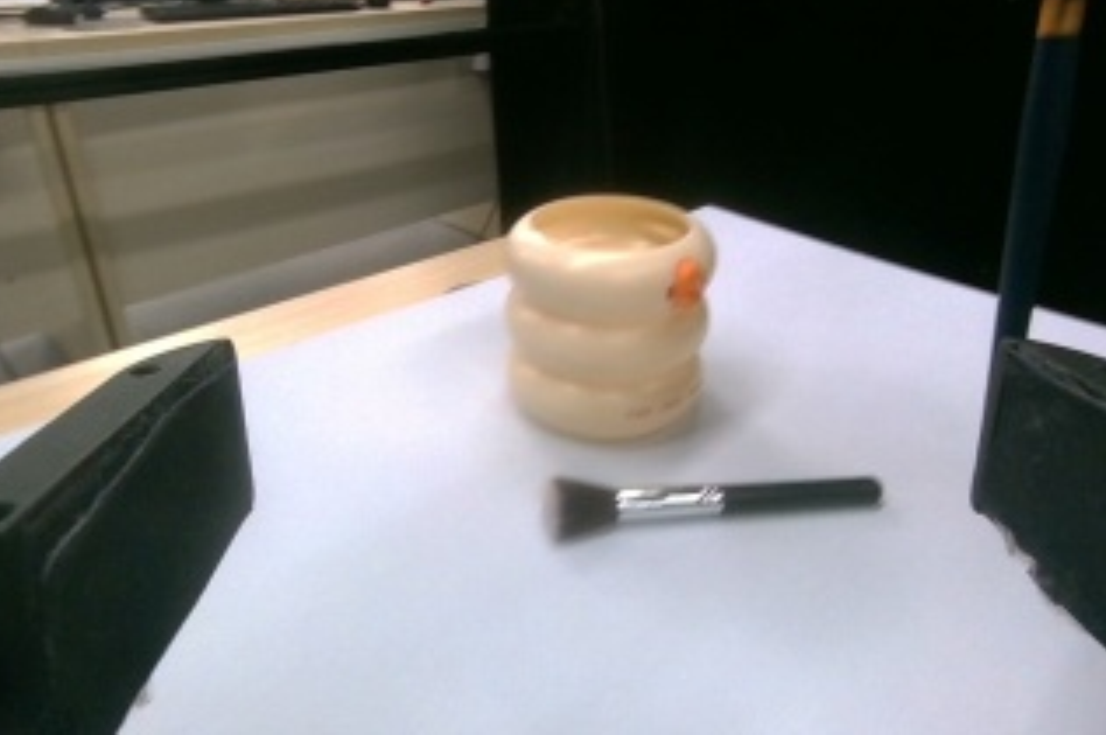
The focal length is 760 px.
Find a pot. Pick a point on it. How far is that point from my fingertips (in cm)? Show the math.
Where the fingertips would meet: at (596, 366), depth: about 11.4 cm
Pot: at (607, 313), depth: about 33.7 cm
Ahead = object depth - fingertip depth = 33.7 - 11.4 = 22.3 cm
Right of the fingertips: about 2.4 cm
Down from the fingertips: about -0.9 cm
Total distance = sqrt(ahead^2 + right^2 + down^2) = sqrt(22.3^2 + 2.4^2 + (-0.9)^2) = 22.4 cm
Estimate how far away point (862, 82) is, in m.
1.098
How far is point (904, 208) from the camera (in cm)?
109.8
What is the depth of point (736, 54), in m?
1.263
